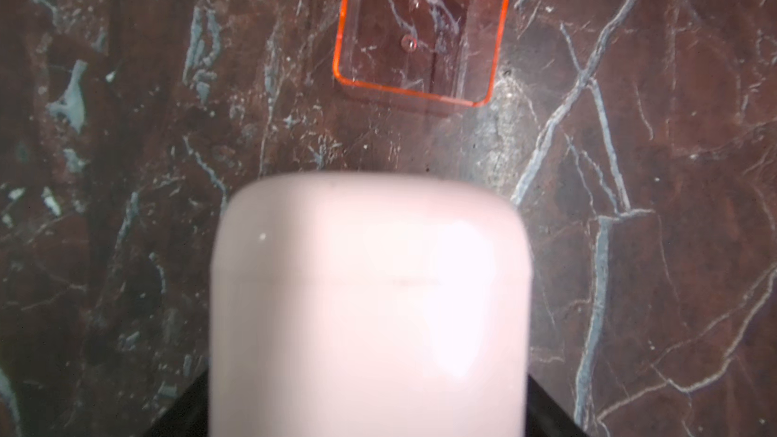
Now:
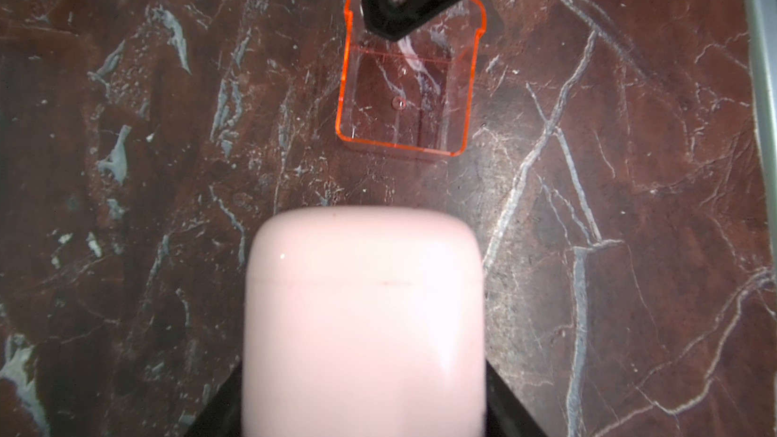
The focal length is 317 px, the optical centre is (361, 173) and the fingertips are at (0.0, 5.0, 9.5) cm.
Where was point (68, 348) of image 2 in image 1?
[30, 315]
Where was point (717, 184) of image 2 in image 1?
[767, 150]
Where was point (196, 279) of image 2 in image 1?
[172, 243]
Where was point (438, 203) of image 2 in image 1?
[449, 164]
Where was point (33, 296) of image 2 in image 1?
out of view
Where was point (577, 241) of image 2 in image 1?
[603, 210]
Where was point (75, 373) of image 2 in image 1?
[40, 341]
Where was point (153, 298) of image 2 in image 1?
[123, 262]
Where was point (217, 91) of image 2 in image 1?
[190, 21]
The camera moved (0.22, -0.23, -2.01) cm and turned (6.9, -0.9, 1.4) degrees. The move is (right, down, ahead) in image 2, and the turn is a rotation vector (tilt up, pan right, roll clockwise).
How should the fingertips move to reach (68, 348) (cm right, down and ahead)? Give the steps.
In image 1: (30, 315)
Lens distortion: small
Corrected for the turn = (30, 315) rotated by (-6.9, 0.9, -1.4) degrees = (23, 369)
Shift in x = 23 - 68 = -45 px
Pixels from centre = 23 - 361 = -338 px
Depth = (focal length × move right - pixels from centre × move ahead) / shift = (317 × 0.22 - (-338) × (-2.01)) / (-45) = (69.74 - 679.38) / (-45) = -609.64 / (-45) = 13.5 cm
Right of the camera ≈ -12.5 cm
Down from the camera ≈ 7.0 cm
Offset = (right, down, depth) - fingertips = (-12.5, 7.0, 13.5) - (0.0, 5.0, 9.5) = (-12.5, 2.0, 4.0) cm
Between the fingers? no
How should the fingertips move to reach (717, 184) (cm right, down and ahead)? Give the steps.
In image 1: (767, 150)
Lens distortion: small
Corrected for the turn = (767, 150) rotated by (-6.9, 0.9, -1.4) degrees = (779, 178)
Shift in x = 779 - 717 = 62 px
Pixels from centre = 779 - 361 = 418 px
Depth = (focal length × move right - pixels from centre × move ahead) / shift = (317 × 0.22 - 418 × (-2.01)) / 62 = (69.74 - (-840.18)) / 62 = 909.92 / 62 = 14.7 cm
Right of the camera = (x - centre x) × depth / focal length = (717 - 361) × 14.7 / 317 = 16.5 cm
Down from the camera = (y - centre y) × depth / focal length = (184 - 173) × 14.7 / 317 = 0.5 cm
Offset = (right, down, depth) - fingertips = (16.5, 0.5, 14.7) - (0.0, 5.0, 9.5) = (16.5, -4.5, 5.2) cm
Between the fingers? no
